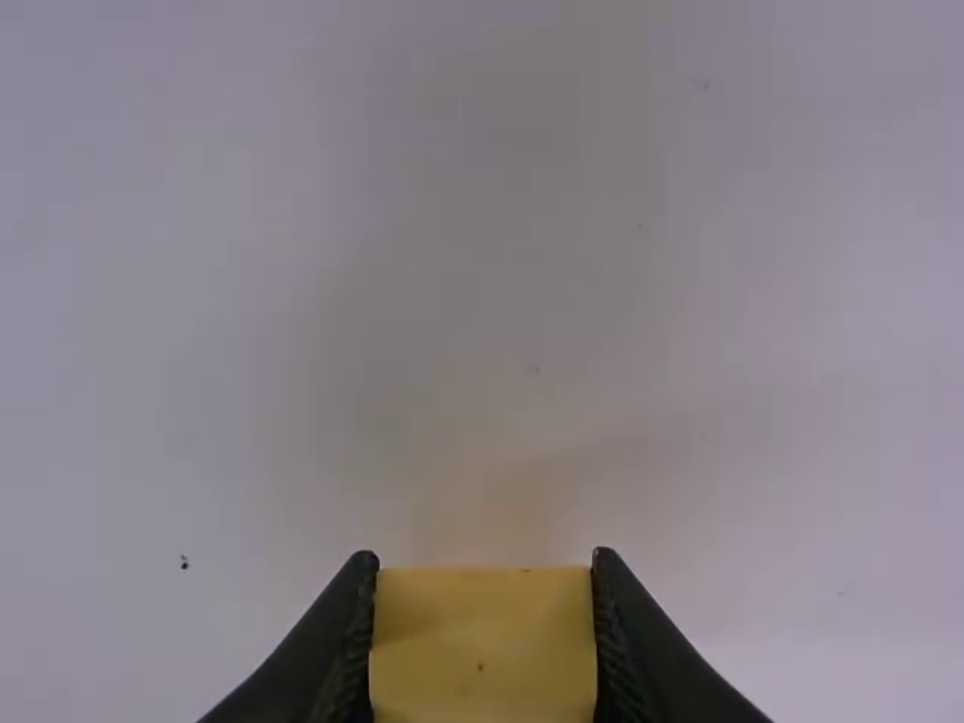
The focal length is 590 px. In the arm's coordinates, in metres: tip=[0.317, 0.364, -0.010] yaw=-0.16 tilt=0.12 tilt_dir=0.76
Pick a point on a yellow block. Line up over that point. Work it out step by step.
Yellow block: at (482, 648)
Going straight down, the gripper lands at: (488, 585)
Offset right in the image ≈ -0.001 m
Offset up in the image ≈ 0.002 m
Image right, in the arm's axes = (cos(yaw), sin(yaw)) = (cos(-0.16), sin(-0.16)) = (0.987, -0.159)
Image up, in the arm's axes = (-sin(yaw), cos(yaw)) = (0.159, 0.987)
Move = offset right × image right + offset up × image up = -0.001 × (0.987, -0.159) + 0.002 × (0.159, 0.987) = (-0.001, 0.002) m
Target = tip + move = (0.317, 0.364) + (-0.001, 0.002) = (0.316, 0.366) m
Distance to move = √((-0.001)² + 0.002²) = 0.002 m
Lined up before the move (within 0.02 m)? 0.002 < 0.02, so yes
